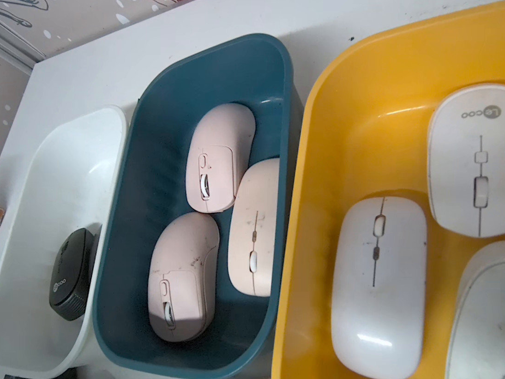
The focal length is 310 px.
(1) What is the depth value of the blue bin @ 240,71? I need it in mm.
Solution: 279 mm
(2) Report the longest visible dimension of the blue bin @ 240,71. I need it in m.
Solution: 0.245 m
